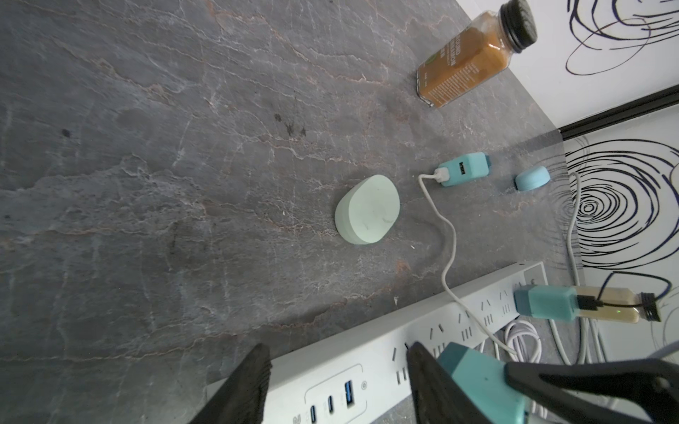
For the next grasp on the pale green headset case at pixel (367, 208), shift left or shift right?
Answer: Right
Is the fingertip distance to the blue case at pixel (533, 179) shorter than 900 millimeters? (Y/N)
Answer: Y
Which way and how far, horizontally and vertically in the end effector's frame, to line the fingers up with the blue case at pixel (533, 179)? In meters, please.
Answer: Right 0.318 meters, then down 0.038 meters
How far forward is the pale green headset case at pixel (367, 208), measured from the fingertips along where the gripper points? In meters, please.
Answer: 0.096 meters
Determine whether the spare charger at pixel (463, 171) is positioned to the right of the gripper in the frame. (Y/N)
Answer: Y
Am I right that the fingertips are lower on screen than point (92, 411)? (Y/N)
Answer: N
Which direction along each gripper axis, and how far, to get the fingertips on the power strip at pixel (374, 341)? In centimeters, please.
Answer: Right 2.4 centimeters, then down 5.0 centimeters, then forward 4.0 centimeters
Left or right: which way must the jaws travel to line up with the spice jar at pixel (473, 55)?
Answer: Right
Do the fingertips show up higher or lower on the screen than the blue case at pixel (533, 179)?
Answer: Lower
